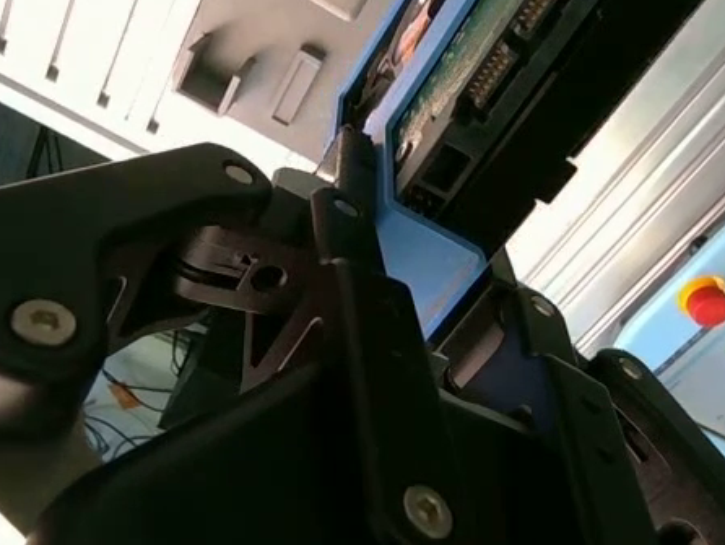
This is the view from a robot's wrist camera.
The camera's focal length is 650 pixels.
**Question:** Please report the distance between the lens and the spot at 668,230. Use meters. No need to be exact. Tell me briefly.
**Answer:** Its depth is about 0.50m.

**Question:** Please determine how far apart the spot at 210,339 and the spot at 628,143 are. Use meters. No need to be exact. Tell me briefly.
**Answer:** About 0.98m apart.

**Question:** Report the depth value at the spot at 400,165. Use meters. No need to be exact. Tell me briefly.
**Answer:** I'd say 0.14m.

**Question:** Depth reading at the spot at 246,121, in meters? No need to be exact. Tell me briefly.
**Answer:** Its depth is about 0.46m.

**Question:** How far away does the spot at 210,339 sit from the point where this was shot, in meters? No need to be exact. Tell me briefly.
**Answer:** Its depth is about 1.28m.

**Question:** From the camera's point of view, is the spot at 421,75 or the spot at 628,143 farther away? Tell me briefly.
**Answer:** It's the spot at 628,143.

